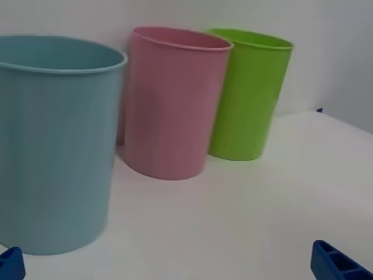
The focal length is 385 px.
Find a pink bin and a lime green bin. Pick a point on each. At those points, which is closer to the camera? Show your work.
Pink bin: at (173, 101), depth: about 56.8 cm
Lime green bin: at (249, 91), depth: about 65.9 cm
Depths: 56.8 < 65.9
Closer: pink bin
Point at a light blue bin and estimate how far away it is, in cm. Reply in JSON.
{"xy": [46, 140], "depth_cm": 37.4}
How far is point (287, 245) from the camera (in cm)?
50.5
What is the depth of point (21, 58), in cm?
46.0
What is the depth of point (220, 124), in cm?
69.3
